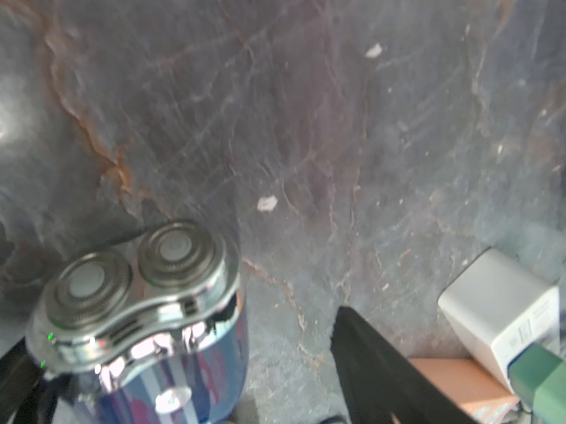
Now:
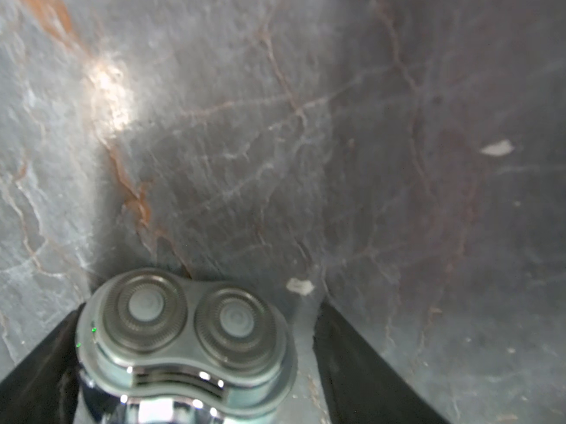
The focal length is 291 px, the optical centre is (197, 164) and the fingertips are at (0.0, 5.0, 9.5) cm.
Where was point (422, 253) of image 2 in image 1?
[343, 145]
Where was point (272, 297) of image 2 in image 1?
[248, 221]
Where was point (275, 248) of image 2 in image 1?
[244, 175]
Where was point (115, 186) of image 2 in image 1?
[91, 158]
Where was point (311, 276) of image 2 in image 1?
[274, 190]
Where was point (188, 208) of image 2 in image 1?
[166, 160]
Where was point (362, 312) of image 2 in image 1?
[313, 208]
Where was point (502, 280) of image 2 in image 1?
[390, 149]
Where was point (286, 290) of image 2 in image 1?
[257, 211]
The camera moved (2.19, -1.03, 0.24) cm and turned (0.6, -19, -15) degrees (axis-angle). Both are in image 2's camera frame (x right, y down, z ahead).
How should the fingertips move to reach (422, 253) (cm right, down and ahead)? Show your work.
Match in image 1: (343, 145)
Lens distortion: small
Corrected for the turn = (343, 145) rotated by (-0.6, 19, 15) degrees = (493, 207)
Shift in x = 493 − 422 = 71 px
Pixels from centre = 493 − 197 = 296 px
Depth = (focal length × move right − pixels from centre × move ahead) / shift = (291 × 2.19 − 296 × 0.24) / 71 = (637.29 − 71.04) / 71 = 566.25 / 71 = 8.0 cm
Right of the camera = (x − centre x) × depth / focal length = (422 − 197) × 8.0 / 291 = 6.2 cm
Down from the camera = (y − centre y) × depth / focal length = (253 − 164) × 8.0 / 291 = 2.4 cm
Offset = (right, down, depth) − fingertips = (6.2, 2.4, 8.0) − (0.0, 5.0, 9.5) = (6.2, -2.6, -1.5) cm
Between the fingers? no
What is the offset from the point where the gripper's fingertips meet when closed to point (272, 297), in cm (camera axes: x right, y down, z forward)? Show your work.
Match in image 1: (248, 221)
Lens distortion: small
Corrected for the turn = (248, 221) rotated by (-0.6, 19, 15) degrees = (337, 257)
Shift in x = 337 − 272 = 65 px
Pixels from centre = 337 − 197 = 140 px
Depth = (focal length × move right − pixels from centre × move ahead) / shift = (291 × 2.19 − 140 × 0.24) / 65 = (637.29 − 33.6) / 65 = 603.69 / 65 = 9.3 cm
Right of the camera ≈ 2.4 cm
Down from the camera ≈ 4.0 cm
Offset = (right, down, depth) − fingertips = (2.4, 4.0, 9.3) − (0.0, 5.0, 9.5) = (2.4, -1.0, -0.2) cm
Between the fingers? maybe
